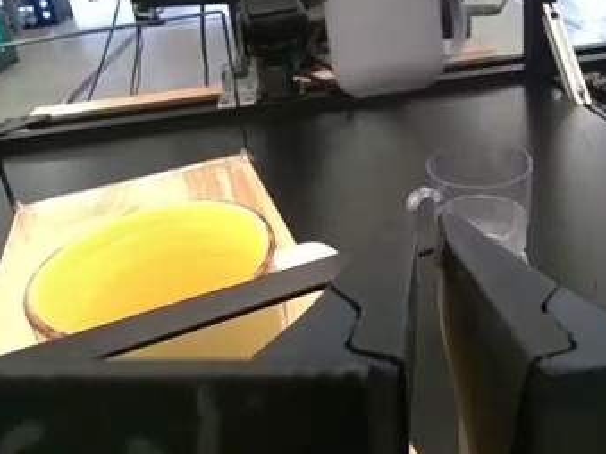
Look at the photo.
Depth-wise, along the approach, the orange mug at (x=154, y=270) lies in front of the fingers by 117 millimetres.
Relative to where the jaws point in the wrist view, the orange mug at (x=154, y=270) is 80 millimetres down.
Measured against the claw, the orange mug at (x=154, y=270) lies left.
